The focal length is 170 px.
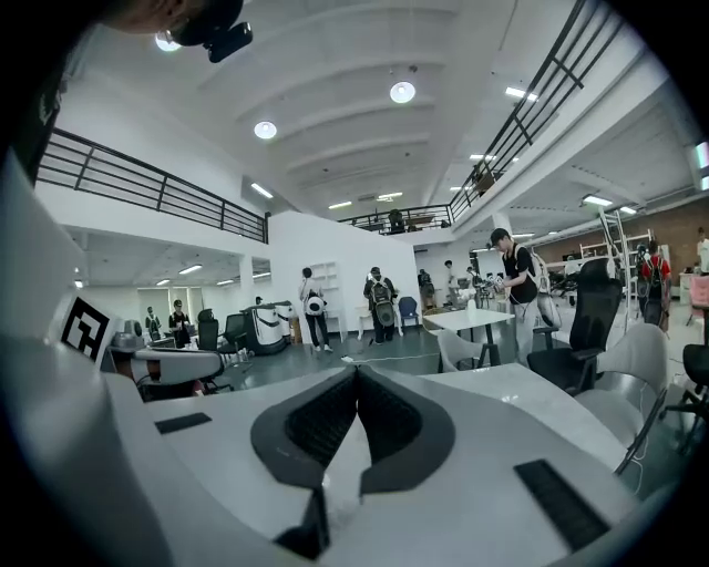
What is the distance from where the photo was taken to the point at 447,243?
542.3 centimetres

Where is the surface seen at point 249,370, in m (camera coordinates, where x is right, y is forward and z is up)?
(-1.948, 2.525, -1.573)

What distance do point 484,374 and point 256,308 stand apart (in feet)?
12.781

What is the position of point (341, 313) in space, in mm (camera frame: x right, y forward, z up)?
(-380, 4026, -740)

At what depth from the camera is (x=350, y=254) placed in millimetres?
4170

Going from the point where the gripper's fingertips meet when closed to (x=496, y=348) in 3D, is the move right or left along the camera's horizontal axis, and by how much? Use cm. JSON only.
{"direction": "right", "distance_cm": 105.9}

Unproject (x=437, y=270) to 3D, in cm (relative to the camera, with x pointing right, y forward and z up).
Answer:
(282.5, 559.1, 46.0)

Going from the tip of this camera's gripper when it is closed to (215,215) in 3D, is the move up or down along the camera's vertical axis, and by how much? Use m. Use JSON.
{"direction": "up", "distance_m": 1.667}

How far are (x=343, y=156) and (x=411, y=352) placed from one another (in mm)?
6637

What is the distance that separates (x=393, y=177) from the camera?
6.527m

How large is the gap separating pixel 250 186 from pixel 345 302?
546.3 centimetres

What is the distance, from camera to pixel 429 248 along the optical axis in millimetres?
5675

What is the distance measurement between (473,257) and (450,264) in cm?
133.9

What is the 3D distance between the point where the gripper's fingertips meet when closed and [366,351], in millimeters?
3183

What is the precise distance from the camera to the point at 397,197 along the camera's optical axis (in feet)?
25.108

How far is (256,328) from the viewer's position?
128.82 inches

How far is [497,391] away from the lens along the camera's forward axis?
452 mm

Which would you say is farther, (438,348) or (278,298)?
(278,298)

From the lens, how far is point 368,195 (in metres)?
7.686

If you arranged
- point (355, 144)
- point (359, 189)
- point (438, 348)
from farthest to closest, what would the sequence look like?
point (359, 189) → point (355, 144) → point (438, 348)

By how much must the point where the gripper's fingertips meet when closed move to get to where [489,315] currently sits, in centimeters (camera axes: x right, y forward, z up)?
(132.9, 130.4, -26.2)

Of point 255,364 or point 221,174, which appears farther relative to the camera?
point 221,174

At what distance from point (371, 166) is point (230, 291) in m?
7.613

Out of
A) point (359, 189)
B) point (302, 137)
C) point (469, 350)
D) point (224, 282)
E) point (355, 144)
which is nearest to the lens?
point (469, 350)

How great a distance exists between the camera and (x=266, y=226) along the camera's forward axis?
4653 mm

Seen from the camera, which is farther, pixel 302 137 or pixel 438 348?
pixel 302 137

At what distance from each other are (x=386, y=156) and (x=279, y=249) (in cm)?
520.2
